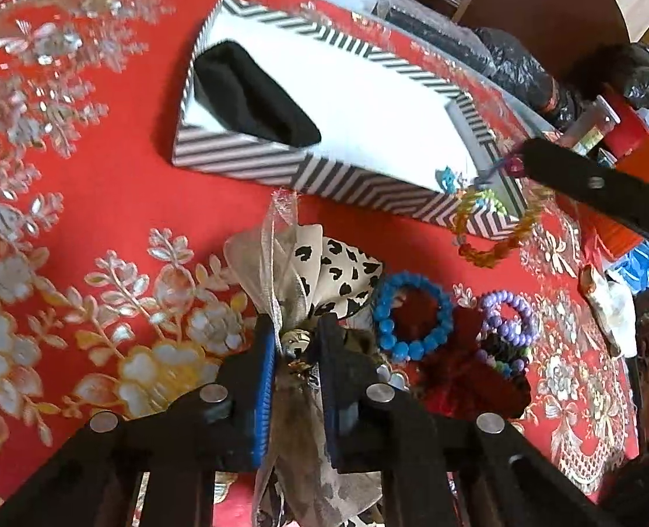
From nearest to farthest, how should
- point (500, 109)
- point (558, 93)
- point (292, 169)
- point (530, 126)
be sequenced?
1. point (292, 169)
2. point (500, 109)
3. point (530, 126)
4. point (558, 93)

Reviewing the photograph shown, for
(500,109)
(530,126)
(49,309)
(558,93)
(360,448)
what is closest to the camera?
(360,448)

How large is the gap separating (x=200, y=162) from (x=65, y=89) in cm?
13.5

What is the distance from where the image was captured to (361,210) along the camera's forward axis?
0.261 meters

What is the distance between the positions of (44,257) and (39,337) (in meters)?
0.043

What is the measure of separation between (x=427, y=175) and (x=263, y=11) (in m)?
0.242

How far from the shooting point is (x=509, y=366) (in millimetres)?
236

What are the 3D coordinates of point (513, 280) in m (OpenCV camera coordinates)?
(0.182, 0.019, 0.312)

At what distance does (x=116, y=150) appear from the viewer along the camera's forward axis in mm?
191

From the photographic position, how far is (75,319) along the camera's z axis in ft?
0.455

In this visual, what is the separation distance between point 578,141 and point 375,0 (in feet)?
1.698

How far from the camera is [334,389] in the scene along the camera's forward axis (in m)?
0.087

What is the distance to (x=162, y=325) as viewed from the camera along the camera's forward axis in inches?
6.27

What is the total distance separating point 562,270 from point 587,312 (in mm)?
67

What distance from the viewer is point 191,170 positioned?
0.211 metres

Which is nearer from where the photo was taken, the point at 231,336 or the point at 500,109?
the point at 231,336

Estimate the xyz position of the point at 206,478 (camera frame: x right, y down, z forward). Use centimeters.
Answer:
(-2.2, 4.3, 5.9)

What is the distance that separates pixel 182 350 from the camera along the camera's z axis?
0.520 ft

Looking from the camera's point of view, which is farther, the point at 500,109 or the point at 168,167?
the point at 500,109

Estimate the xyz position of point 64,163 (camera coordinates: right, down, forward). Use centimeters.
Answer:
(-15.7, -5.8, 17.0)

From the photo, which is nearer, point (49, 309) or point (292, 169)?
point (49, 309)

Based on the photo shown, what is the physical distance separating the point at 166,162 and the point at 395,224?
17.0 centimetres

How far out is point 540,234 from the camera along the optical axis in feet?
1.290
